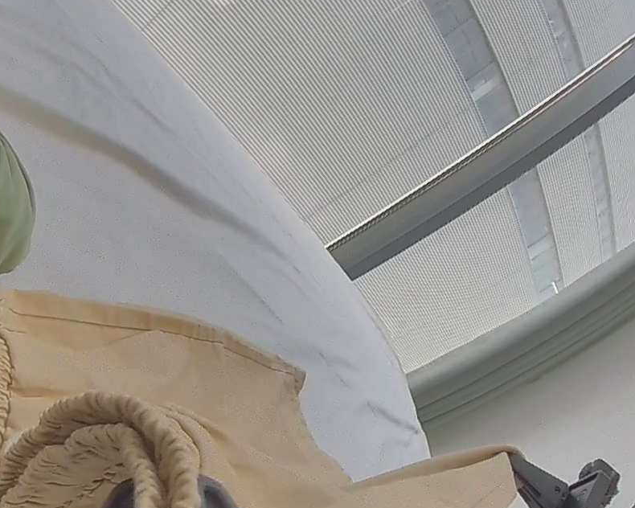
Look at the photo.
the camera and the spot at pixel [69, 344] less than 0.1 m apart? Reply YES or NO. NO
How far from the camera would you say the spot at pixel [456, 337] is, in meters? Roughly 1.93 m
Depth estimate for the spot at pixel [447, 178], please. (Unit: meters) Roughly 1.57 m
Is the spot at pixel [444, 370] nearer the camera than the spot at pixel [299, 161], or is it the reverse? The spot at pixel [299, 161]
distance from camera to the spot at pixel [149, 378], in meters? Roughly 0.29 m
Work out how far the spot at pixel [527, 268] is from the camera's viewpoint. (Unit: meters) Roughly 1.80 m
